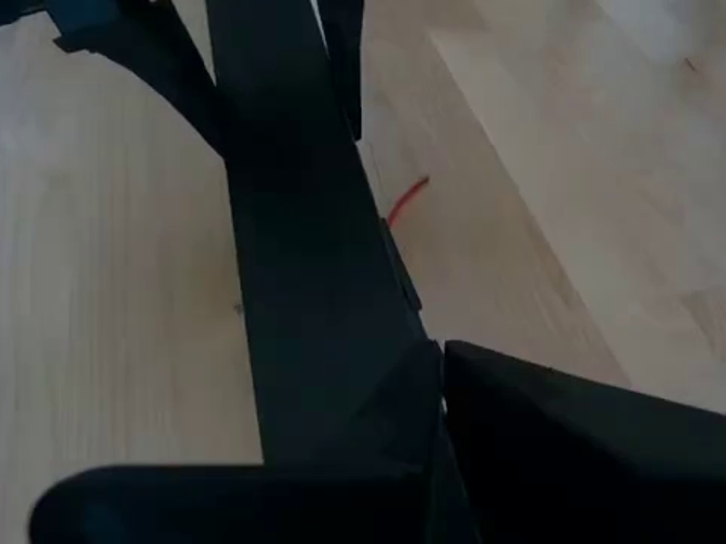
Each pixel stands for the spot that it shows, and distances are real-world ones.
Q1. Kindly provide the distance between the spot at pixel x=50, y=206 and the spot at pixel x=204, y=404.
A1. 13.9 cm

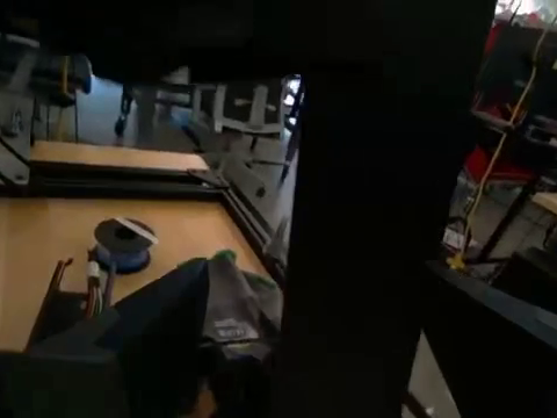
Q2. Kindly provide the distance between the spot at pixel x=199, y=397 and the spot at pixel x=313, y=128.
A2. 30.8 cm

